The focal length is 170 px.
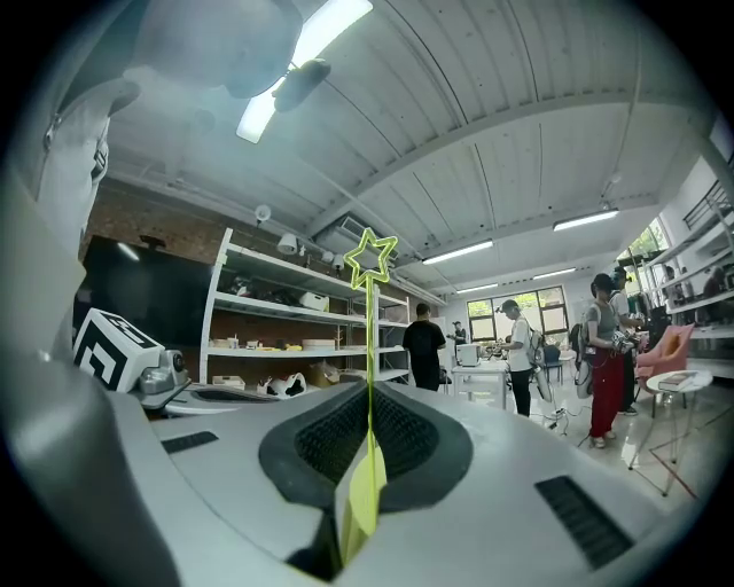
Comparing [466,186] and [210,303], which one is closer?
[210,303]

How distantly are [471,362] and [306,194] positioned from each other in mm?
3076

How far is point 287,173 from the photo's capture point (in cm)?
172.7

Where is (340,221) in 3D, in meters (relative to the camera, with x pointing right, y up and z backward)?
(-0.429, 1.014, -2.328)

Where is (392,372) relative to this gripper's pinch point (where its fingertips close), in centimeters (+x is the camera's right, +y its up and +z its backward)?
(43.4, -145.1, -302.0)

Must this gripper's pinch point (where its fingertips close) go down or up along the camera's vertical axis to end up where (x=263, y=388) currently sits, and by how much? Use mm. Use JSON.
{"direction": "down", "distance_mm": 817}

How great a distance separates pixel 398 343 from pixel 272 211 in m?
3.327

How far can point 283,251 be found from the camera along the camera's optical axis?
1842 millimetres

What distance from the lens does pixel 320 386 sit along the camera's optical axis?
1.861m

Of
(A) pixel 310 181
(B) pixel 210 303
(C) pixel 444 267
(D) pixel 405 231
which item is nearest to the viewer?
(B) pixel 210 303

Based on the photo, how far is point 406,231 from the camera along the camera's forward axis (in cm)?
291.3

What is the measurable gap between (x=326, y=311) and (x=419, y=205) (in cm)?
196.9

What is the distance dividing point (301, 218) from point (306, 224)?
0.528 feet

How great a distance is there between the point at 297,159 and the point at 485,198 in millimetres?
2465

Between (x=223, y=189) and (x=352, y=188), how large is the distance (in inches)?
72.26

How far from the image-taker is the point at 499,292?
5.018m

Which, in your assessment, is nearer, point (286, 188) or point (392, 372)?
point (286, 188)

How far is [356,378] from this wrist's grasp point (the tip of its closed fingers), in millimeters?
1781

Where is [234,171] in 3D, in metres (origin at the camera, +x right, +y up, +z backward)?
(-1.668, 1.501, -1.536)

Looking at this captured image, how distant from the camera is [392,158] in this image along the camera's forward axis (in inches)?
63.60

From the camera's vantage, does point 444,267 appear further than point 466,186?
Yes

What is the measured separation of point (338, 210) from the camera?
211.8 centimetres

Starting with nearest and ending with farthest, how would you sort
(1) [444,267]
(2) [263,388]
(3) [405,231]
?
(2) [263,388] < (3) [405,231] < (1) [444,267]

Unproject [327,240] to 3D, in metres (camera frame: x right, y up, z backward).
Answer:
(-0.657, 0.815, -2.545)

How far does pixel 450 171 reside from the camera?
1.708 m

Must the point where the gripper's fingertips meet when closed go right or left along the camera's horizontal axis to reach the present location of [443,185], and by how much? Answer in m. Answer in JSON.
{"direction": "right", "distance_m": 0.943}

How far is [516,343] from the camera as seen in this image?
1.532 m
